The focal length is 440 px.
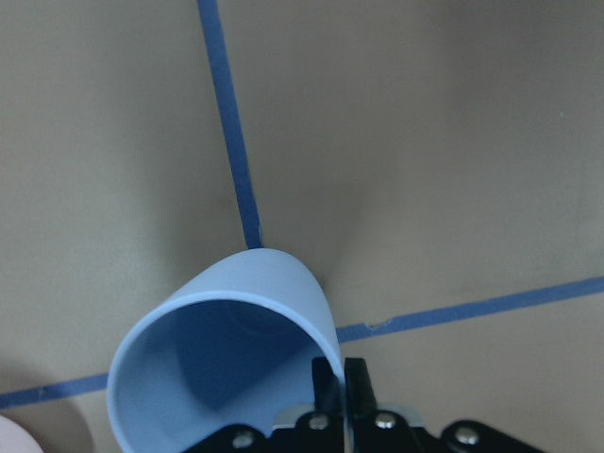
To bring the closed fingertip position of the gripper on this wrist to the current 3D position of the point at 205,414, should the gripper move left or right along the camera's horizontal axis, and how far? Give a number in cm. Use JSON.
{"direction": "left", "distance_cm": 5.3}

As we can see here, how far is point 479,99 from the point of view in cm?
23.7

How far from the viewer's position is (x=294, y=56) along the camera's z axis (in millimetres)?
229

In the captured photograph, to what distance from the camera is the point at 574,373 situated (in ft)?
0.88

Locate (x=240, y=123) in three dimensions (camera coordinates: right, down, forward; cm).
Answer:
(-3.4, -5.6, 23.4)

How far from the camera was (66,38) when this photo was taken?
222 mm

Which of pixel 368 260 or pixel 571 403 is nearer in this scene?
pixel 368 260

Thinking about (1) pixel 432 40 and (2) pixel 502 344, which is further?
(2) pixel 502 344

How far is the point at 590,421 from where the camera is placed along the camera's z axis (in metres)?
0.28

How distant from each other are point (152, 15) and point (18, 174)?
110mm

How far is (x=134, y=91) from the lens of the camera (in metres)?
0.23

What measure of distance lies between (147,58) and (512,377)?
27.8 centimetres

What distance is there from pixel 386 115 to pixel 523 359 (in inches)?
6.63

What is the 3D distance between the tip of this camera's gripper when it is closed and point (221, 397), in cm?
5.9

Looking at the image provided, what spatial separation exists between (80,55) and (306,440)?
0.711 ft

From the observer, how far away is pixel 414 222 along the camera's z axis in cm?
24.7

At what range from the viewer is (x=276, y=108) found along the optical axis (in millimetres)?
233

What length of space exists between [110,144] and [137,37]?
5.7 centimetres

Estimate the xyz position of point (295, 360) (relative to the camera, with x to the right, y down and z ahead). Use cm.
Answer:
(-0.4, 6.6, 21.8)

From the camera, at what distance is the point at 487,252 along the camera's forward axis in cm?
25.2

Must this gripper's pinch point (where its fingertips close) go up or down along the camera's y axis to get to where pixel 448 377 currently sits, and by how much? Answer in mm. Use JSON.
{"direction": "down", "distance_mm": 33}

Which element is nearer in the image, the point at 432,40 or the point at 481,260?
the point at 432,40

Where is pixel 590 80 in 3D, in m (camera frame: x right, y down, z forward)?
(0.156, -0.081, 0.239)

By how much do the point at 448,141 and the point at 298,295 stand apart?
136mm

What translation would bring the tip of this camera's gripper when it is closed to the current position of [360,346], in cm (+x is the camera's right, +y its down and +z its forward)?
(2.0, 1.3, 9.8)
